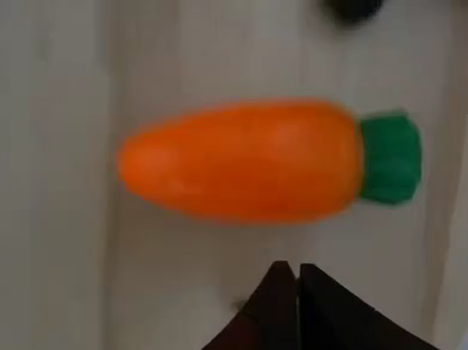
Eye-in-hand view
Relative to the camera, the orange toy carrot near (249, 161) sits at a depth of 10 centimeters.
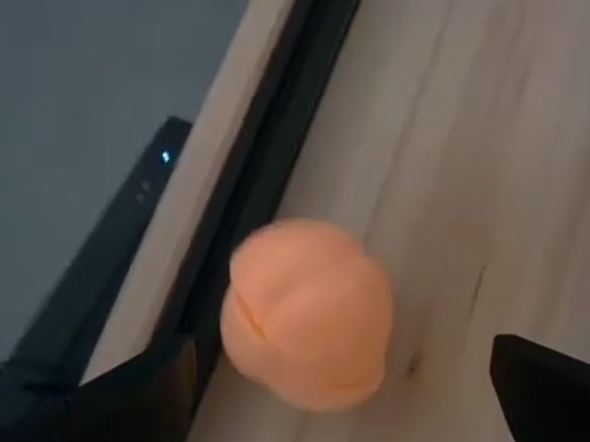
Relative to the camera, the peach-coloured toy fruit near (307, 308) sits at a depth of 13 centimeters.
